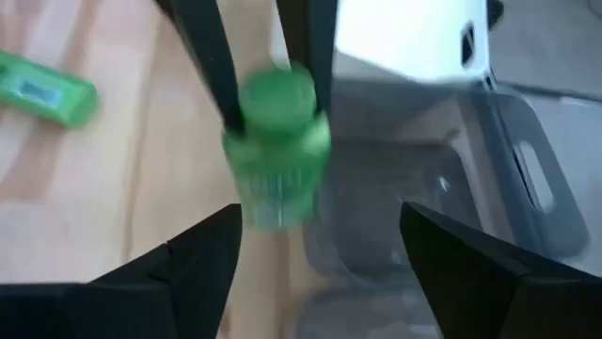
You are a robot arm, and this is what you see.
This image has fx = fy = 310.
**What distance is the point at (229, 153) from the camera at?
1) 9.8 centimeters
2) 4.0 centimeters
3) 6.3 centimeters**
1

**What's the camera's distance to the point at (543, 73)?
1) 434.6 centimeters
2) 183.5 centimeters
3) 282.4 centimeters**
2

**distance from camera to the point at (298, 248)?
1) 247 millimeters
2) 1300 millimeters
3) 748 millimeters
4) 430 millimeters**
1

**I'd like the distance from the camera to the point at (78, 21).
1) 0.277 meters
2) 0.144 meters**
1

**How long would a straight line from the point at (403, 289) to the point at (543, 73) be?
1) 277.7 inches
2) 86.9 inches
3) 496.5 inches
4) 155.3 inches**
2

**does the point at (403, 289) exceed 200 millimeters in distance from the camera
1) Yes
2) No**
1

